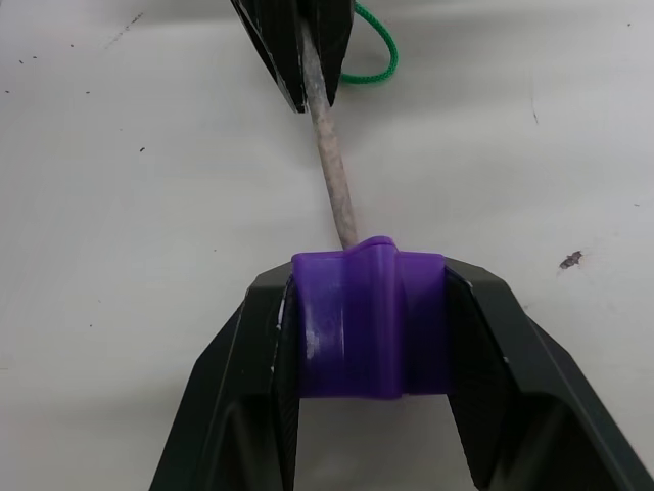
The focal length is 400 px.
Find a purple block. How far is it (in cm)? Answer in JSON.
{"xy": [373, 335], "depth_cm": 7.4}
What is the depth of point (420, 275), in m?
0.080
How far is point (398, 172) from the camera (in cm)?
11.8
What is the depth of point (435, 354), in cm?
7.8
